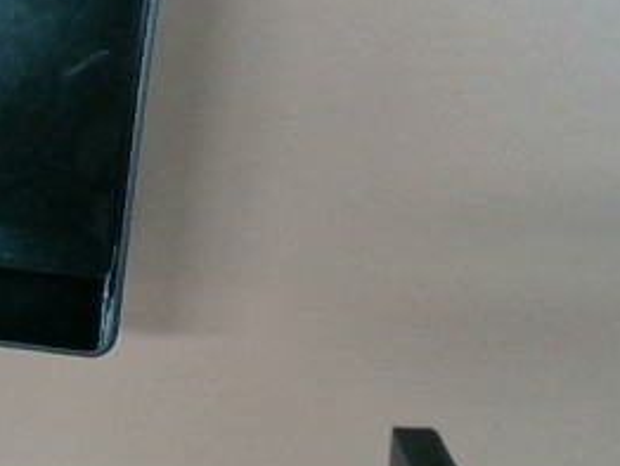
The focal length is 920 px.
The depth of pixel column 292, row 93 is 57.0 cm.
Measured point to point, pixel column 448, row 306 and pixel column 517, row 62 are 16.3 cm apart.
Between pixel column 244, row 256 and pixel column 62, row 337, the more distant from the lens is pixel column 244, row 256.
